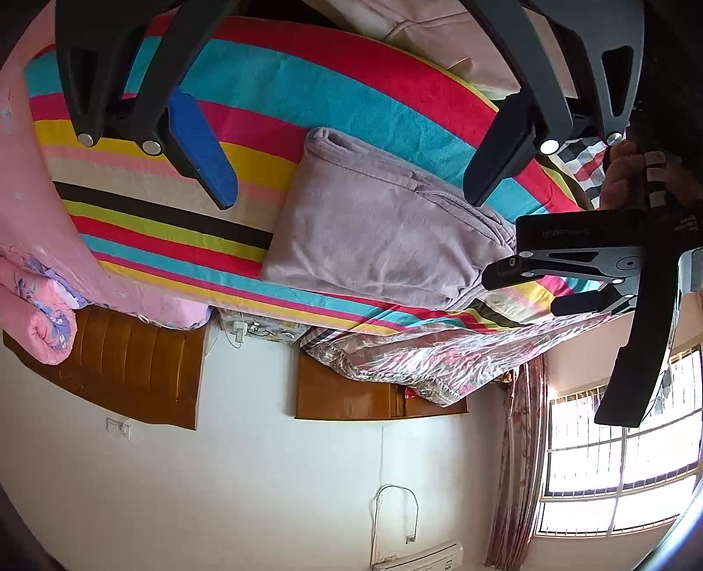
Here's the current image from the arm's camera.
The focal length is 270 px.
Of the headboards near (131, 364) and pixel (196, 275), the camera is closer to pixel (196, 275).
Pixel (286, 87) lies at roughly 0.183 meters from the camera.
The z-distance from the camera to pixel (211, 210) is 0.319 meters.
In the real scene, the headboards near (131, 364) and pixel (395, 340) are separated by 1.470 meters, point to point.
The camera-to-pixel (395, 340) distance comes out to 1.272 meters.
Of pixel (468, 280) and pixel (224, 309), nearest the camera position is pixel (468, 280).
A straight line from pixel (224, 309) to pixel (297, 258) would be 1.084 meters long.
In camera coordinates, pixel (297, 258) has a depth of 0.343 meters.
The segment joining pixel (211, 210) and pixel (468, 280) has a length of 0.371 meters.
